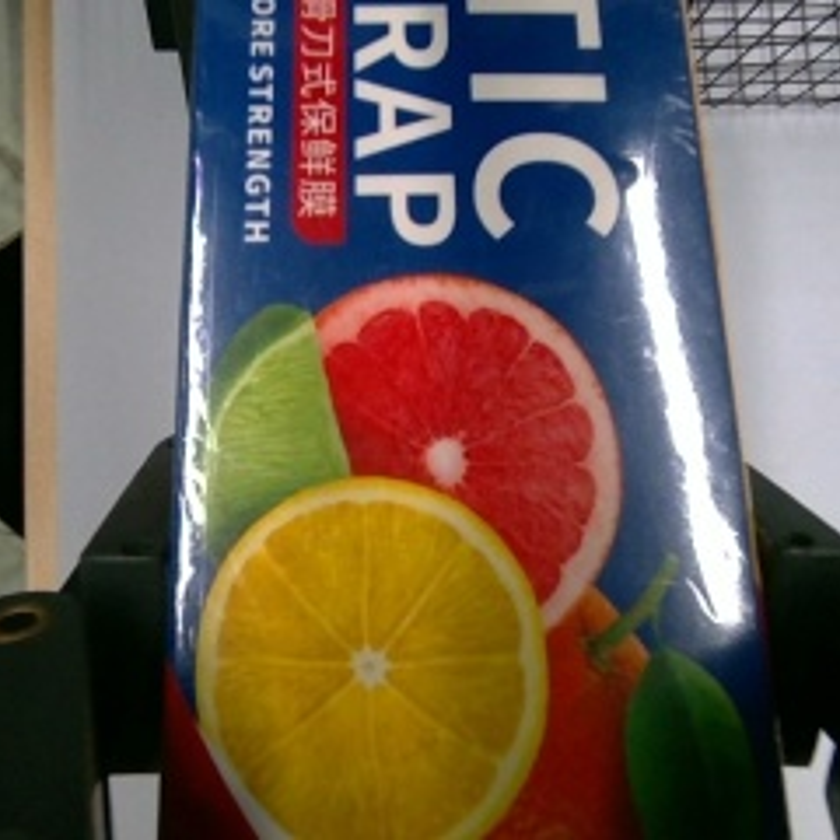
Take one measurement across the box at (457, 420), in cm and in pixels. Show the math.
Physical size ≈ 4.6 cm
Edge pixels: (180, 420), (733, 420)
Size in pixels = 733 − 180 = 553 px
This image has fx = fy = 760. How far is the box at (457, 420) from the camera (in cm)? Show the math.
Depth = focal length × physical size / size in pixels = 760 × 4.6 / 553 = 6.3 cm
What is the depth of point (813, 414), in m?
0.270
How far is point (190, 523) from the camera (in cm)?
6.1
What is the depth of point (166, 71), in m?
0.264
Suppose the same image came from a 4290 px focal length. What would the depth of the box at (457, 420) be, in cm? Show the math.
Depth = focal length × physical size / size in pixels = 4290 × 4.6 / 553 = 35.7 cm
